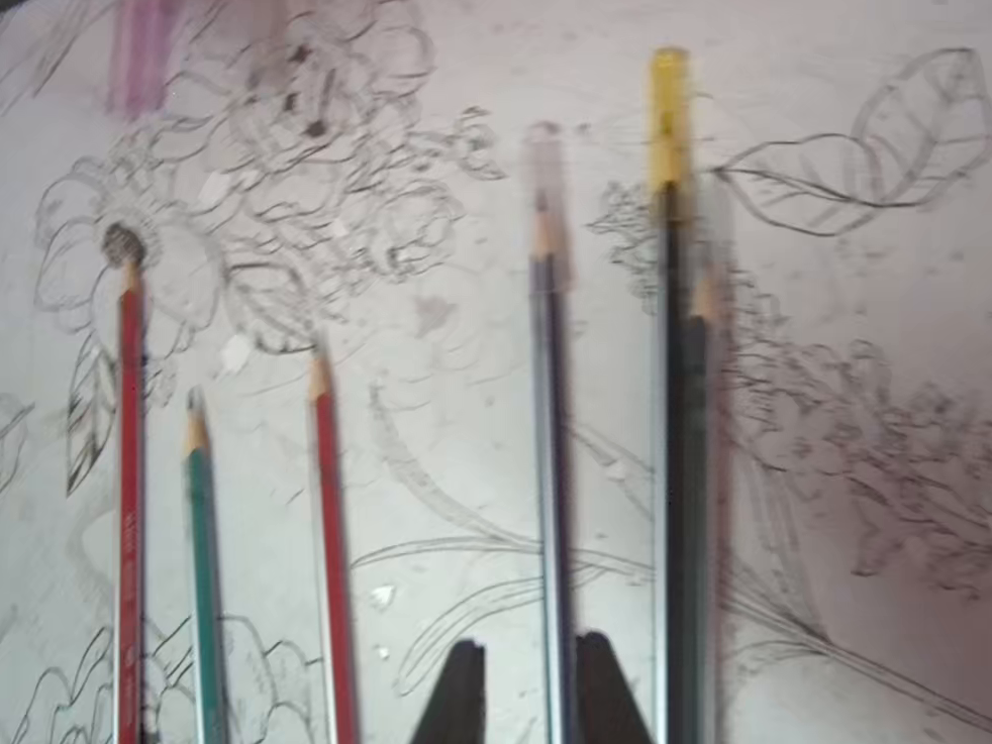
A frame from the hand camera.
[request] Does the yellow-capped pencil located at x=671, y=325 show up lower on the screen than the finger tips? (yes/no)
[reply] No.
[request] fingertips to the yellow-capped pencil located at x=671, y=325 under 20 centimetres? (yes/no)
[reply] Yes.
